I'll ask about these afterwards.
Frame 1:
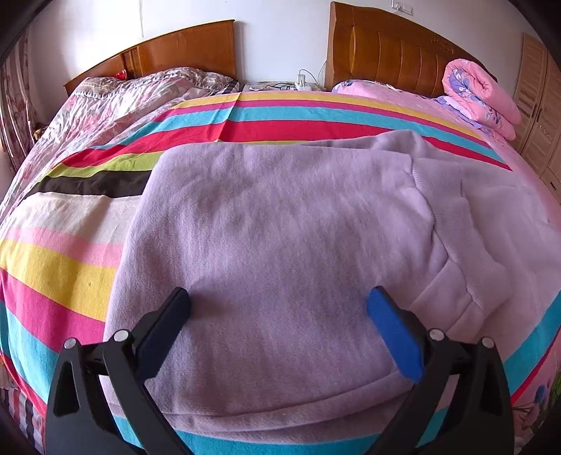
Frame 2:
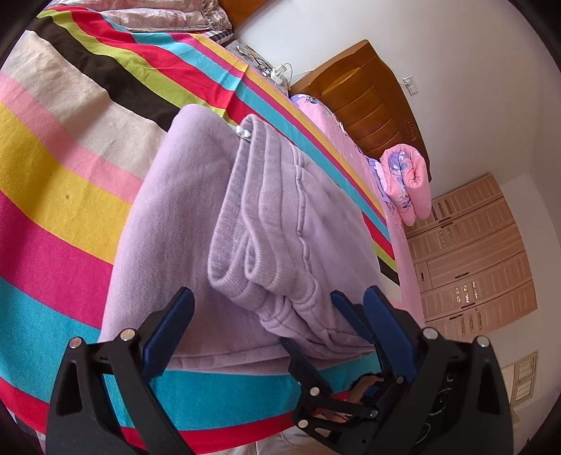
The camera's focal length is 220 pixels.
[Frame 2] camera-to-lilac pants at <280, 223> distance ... 6.4 in
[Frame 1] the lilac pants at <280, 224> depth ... 5.2 in
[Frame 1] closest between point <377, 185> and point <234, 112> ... point <377, 185>
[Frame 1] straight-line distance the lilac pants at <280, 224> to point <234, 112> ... 10.6 in
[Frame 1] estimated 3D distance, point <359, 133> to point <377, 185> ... 6.3 in
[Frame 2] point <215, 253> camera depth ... 5.1 in
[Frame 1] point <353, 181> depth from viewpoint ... 6.1 in
